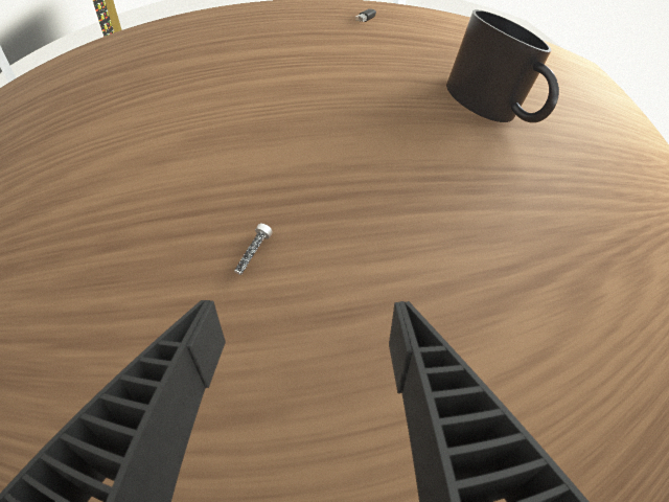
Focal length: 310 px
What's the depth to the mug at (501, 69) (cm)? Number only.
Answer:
20.9
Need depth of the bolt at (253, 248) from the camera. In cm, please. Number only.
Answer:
16.4
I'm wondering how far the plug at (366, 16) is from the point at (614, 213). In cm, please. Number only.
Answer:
40.3
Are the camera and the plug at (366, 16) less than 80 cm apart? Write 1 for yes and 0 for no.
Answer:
1
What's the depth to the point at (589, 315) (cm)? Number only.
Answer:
16.6
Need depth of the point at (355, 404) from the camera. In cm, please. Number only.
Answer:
13.6
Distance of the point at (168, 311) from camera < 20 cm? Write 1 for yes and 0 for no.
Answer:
1
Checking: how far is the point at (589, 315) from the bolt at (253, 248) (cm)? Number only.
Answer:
23.6
